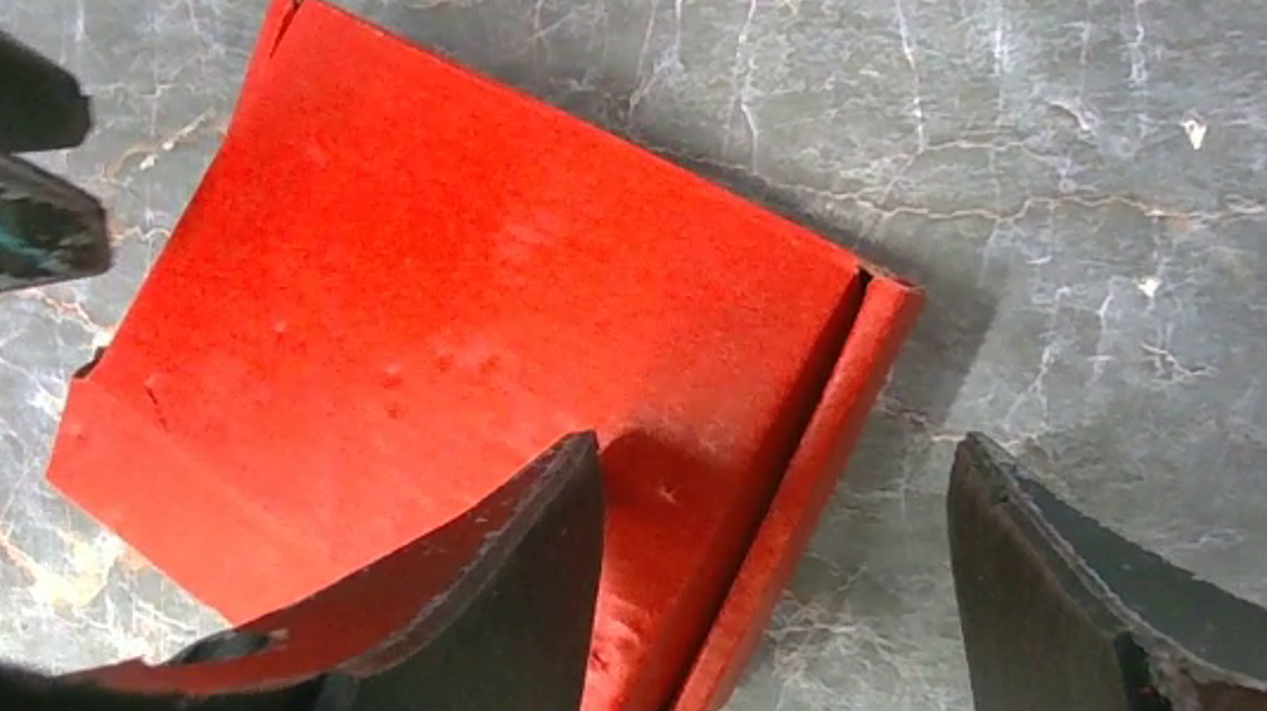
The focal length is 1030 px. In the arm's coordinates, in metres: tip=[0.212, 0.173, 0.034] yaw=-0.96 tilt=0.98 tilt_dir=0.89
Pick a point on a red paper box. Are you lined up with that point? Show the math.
Red paper box: pixel (453, 285)
Going straight down, the gripper lands at: (775, 452)
Error right in the image: about -0.054 m
Error up in the image: about 0.026 m
Image right, in the arm's axes = (cos(yaw), sin(yaw)) = (cos(-0.96), sin(-0.96)) = (0.574, -0.819)
Image up, in the arm's axes = (-sin(yaw), cos(yaw)) = (0.819, 0.574)
Move = error right * image right + error up * image up = -0.054 * (0.574, -0.819) + 0.026 * (0.819, 0.574) = (-0.010, 0.059) m
New position = tip + move = (0.212, 0.173) + (-0.010, 0.059) = (0.202, 0.232) m
Length of the move = sqrt((-0.010)^2 + 0.059^2) = 0.060 m
Lined up (within 0.02 m)? 0.060 >= 0.02, so no
